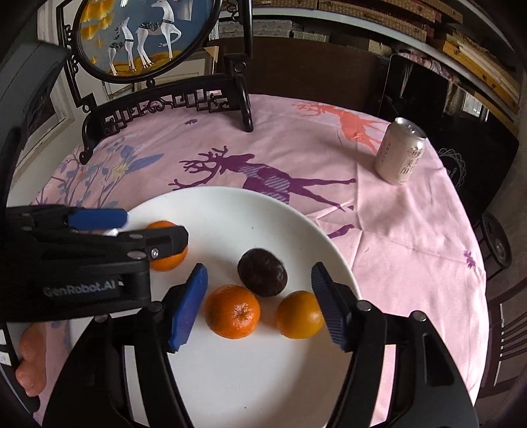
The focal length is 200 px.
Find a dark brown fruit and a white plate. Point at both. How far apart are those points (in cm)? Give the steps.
Dark brown fruit: at (263, 272), depth ≈ 14.1 cm
White plate: at (231, 211), depth ≈ 20.0 cm
Offset across the image ≈ 5.5 cm
Depth offset = 20.0 - 14.1 = 5.9 cm
Total distance = sqrt(offset across the image^2 + depth offset^2) = sqrt(5.5^2 + 5.9^2) = 8.1 cm
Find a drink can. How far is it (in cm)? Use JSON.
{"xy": [400, 151], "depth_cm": 21.8}
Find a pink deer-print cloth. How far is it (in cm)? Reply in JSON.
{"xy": [395, 230], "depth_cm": 19.7}
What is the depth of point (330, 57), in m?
0.677
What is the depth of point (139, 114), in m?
0.337
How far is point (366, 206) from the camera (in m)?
0.228
